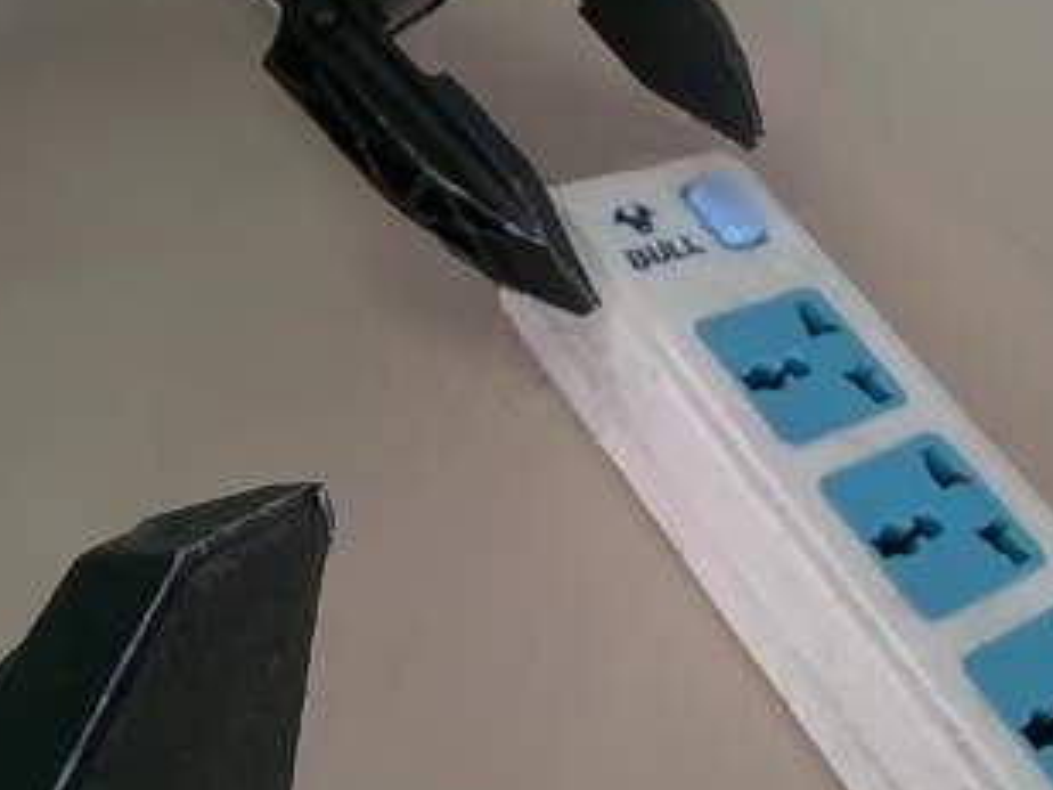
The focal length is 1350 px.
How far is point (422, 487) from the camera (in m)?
0.274
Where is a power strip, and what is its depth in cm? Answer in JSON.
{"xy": [979, 682], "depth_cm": 24.0}
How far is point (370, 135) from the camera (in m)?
0.271
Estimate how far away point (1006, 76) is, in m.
0.430
